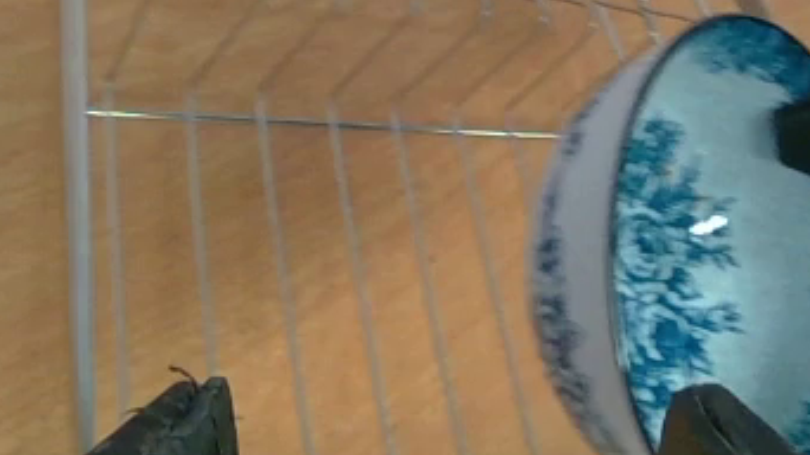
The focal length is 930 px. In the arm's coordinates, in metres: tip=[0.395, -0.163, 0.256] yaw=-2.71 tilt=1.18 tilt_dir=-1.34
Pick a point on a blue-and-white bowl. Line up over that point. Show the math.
Blue-and-white bowl: at (692, 259)
Spot straight below the gripper: below the image
Offset right in the image ≈ 0.116 m
Offset up in the image ≈ 0.094 m
Image right, in the arm's axes = (cos(yaw), sin(yaw)) = (cos(-2.71), sin(-2.71)) = (-0.908, -0.418)
Image up, in the arm's axes = (-sin(yaw), cos(yaw)) = (0.418, -0.908)
Move = offset right · image right + offset up · image up = 0.116 · (-0.908, -0.418) + 0.094 · (0.418, -0.908) = (-0.066, -0.134) m
Target = tip + move = (0.395, -0.163) + (-0.066, -0.134) = (0.329, -0.297) m
Distance to move = √((-0.066)² + (-0.134)²) = 0.149 m
Lined up before moving (within 0.02 m)? 0.149 ≥ 0.02, so no
